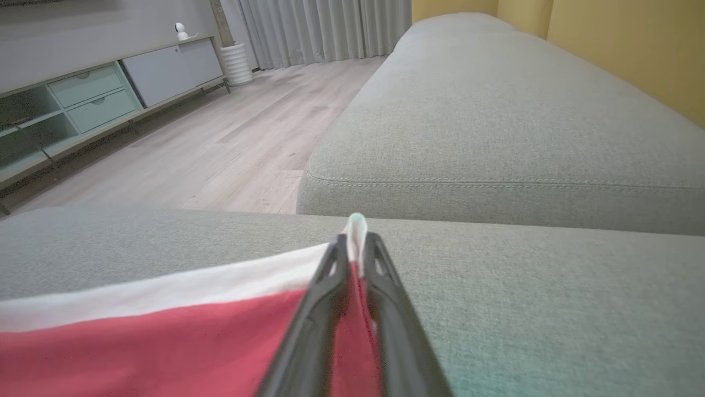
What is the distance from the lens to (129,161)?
1528 mm

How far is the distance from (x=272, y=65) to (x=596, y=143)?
3.875m

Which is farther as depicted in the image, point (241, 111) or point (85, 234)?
point (241, 111)

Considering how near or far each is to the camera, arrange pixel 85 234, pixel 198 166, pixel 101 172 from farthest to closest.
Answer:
pixel 101 172
pixel 198 166
pixel 85 234

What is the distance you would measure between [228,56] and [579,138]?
3164 millimetres

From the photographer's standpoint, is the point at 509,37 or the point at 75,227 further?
the point at 509,37

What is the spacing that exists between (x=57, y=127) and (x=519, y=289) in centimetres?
223.5

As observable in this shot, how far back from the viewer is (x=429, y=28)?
133.9 cm

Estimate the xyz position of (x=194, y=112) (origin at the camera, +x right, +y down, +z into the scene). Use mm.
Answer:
(-1309, -900, 2220)

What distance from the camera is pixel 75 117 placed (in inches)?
58.25

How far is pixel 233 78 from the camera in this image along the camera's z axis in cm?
275.4

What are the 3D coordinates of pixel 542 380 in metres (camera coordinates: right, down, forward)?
(0.077, 0.064, 0.107)

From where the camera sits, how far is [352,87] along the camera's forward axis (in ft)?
6.797

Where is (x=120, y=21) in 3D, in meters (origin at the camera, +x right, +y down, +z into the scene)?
(-1.722, -1.479, 1.905)

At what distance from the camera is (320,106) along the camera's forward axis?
1813 millimetres

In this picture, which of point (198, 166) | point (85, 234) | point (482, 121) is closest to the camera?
point (85, 234)

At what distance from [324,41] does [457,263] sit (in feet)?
11.893

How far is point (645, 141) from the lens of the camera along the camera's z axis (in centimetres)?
29.4

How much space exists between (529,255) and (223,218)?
267mm

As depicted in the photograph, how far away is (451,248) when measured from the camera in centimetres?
17.9

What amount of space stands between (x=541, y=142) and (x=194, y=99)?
3.107 metres

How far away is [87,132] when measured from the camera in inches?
60.87
